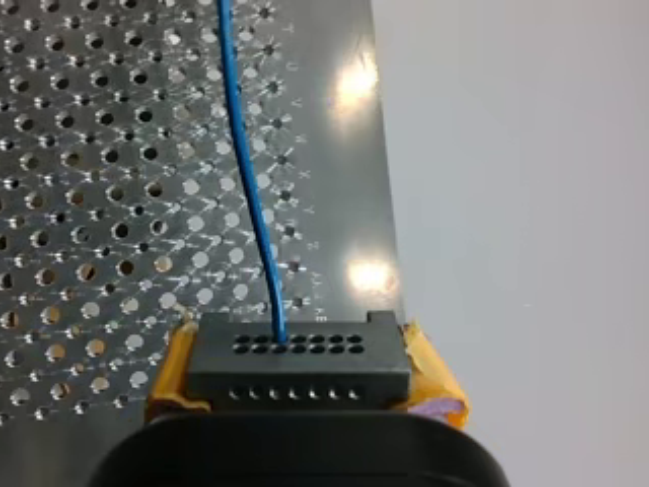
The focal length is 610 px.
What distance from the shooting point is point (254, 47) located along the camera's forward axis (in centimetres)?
33.6

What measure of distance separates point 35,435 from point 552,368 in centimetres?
30.7

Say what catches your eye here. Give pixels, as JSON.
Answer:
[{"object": "connector", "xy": [299, 372]}]

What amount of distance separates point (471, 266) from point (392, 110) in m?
0.107

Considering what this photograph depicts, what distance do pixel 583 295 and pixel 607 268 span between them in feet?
0.076

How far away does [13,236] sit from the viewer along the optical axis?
1.008 feet

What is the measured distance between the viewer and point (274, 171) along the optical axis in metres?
0.338

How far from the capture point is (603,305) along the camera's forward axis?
0.401 metres

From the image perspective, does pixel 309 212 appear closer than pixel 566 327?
Yes

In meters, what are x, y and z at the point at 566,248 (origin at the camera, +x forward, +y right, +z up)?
(0.396, 0.152, -0.003)

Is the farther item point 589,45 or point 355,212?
point 589,45

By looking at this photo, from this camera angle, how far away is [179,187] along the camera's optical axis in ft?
1.069

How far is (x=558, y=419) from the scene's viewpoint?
0.395m

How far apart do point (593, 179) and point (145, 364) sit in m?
0.294

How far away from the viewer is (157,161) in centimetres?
32.3

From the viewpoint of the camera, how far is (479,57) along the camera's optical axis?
0.378 m

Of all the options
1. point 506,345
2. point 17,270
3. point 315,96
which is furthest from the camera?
point 506,345

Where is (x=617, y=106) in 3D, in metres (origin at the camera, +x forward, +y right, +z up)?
(0.397, 0.182, 0.085)
